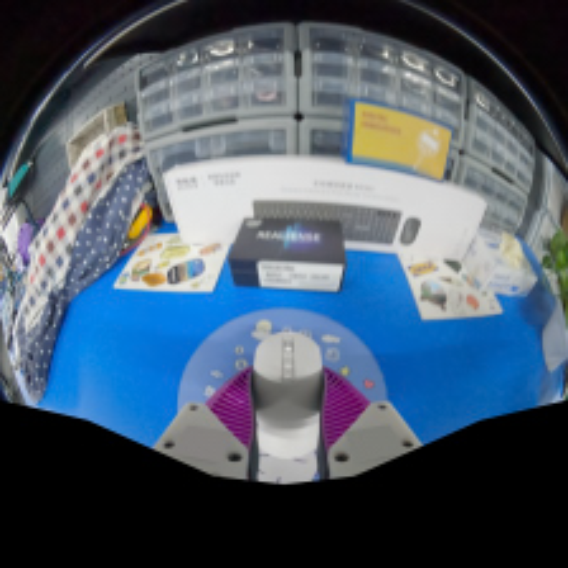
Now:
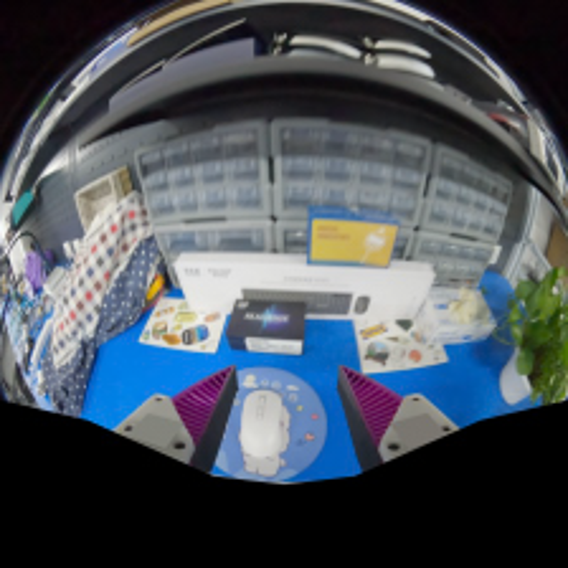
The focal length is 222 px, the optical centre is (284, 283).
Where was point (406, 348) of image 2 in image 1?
[462, 292]
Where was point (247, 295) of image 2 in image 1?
[260, 210]
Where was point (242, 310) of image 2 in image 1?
[253, 229]
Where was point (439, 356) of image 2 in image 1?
[494, 305]
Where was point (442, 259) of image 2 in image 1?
[485, 196]
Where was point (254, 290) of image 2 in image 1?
[271, 202]
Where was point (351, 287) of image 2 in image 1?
[400, 203]
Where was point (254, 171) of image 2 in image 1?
[277, 65]
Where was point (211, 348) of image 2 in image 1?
[207, 286]
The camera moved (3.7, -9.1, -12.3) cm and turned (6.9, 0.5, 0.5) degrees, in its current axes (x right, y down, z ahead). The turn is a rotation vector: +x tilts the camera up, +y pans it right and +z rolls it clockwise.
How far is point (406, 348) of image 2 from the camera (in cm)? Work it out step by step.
Same point in image 1: (462, 292)
Lens distortion: too large to triangulate
Estimated depth ≈ 39.9 cm
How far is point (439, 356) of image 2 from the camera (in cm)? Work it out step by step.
Same point in image 1: (494, 305)
Lens distortion: too large to triangulate
Estimated depth ≈ 37.2 cm
